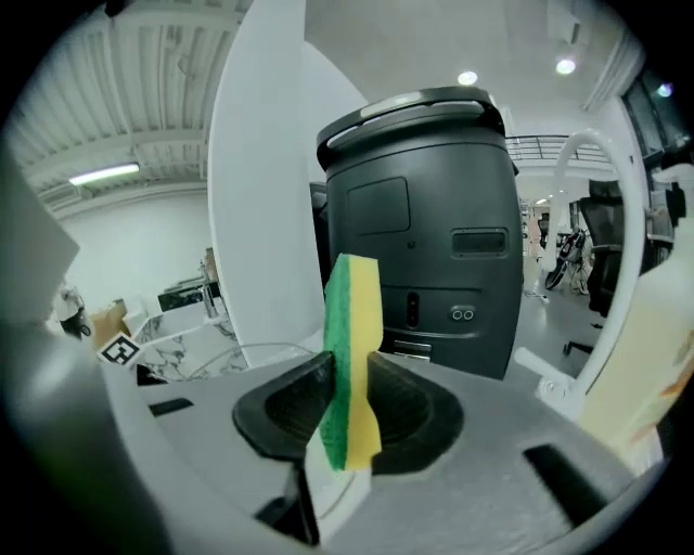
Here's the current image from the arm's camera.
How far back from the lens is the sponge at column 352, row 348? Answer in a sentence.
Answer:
The camera sees the sponge at column 352, row 348 at a depth of 9.9 centimeters.
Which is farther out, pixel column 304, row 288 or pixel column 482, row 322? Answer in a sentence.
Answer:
Comparing pixel column 482, row 322 and pixel column 304, row 288, the more distant object is pixel column 304, row 288.
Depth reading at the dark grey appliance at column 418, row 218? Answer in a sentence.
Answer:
The dark grey appliance at column 418, row 218 lies at roughly 32.7 centimeters from the camera.
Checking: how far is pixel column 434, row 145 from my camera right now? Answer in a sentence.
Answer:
From the lens, pixel column 434, row 145 is about 27.4 centimeters away.
